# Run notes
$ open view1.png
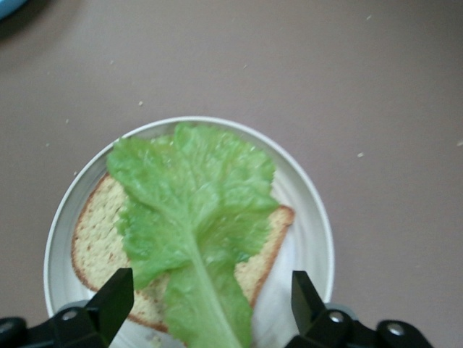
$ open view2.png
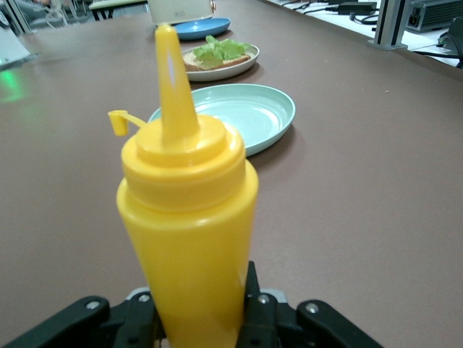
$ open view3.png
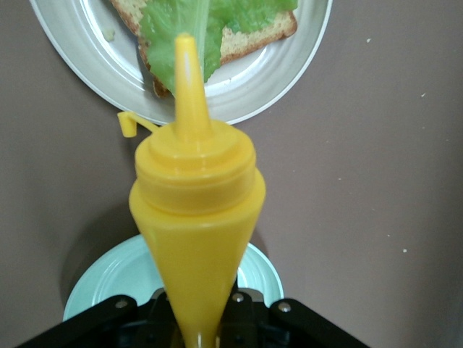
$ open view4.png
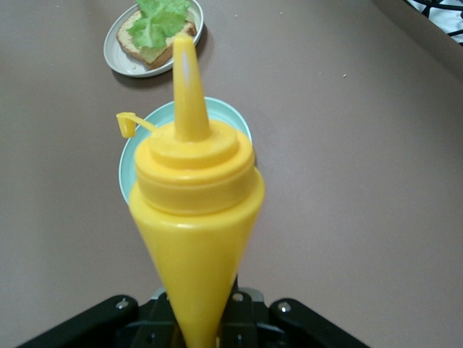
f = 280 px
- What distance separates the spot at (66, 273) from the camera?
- Approx. 39.4cm.
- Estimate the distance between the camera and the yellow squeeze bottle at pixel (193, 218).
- Approx. 7.7cm.
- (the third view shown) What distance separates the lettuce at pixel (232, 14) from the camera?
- Approx. 18.5cm.
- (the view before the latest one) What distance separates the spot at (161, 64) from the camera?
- Approx. 16.9cm.
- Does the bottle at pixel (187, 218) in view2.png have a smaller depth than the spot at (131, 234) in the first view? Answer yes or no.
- Yes.
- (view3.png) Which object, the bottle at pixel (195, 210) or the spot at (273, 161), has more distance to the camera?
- The spot at (273, 161).
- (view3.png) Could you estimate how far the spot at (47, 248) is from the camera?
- Approx. 23.6cm.
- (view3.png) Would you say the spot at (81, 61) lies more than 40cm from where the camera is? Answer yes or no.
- No.
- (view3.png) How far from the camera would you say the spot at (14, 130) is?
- Approx. 20.7cm.
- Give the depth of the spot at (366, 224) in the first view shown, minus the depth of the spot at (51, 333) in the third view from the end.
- 12.3cm.
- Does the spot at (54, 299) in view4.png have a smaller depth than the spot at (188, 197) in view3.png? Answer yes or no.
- No.
